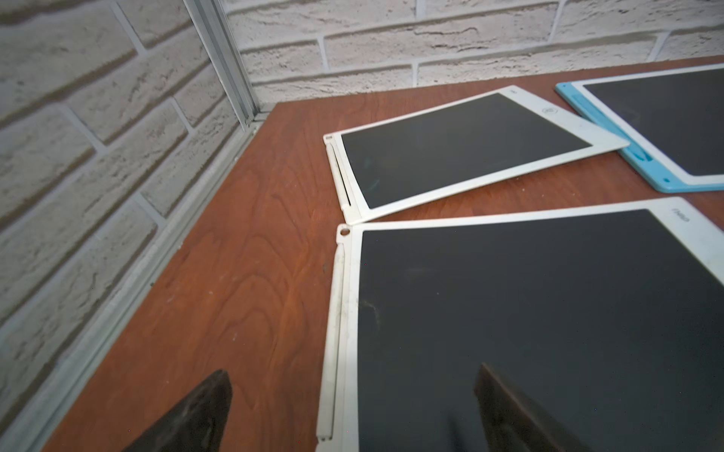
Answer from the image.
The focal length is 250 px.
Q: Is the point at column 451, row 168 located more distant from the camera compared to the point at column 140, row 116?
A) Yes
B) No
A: B)
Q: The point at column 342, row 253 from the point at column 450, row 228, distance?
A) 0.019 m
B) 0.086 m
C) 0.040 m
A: B)
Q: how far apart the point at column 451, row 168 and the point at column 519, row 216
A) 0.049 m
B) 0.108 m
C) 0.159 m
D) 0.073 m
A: D)
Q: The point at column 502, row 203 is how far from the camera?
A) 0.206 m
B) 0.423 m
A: A)
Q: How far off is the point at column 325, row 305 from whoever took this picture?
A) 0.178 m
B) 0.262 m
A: A)
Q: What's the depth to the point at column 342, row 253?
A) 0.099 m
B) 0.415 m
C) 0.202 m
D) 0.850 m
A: C)
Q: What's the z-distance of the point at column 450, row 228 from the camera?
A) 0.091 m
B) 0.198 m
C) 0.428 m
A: B)
